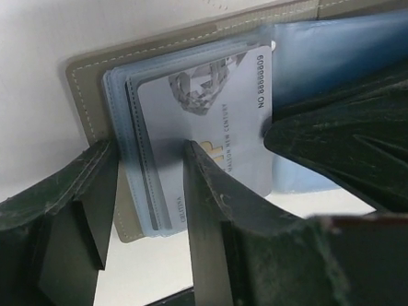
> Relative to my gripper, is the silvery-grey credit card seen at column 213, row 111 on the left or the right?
right
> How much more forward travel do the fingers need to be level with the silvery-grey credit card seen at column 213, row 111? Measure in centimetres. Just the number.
0.8
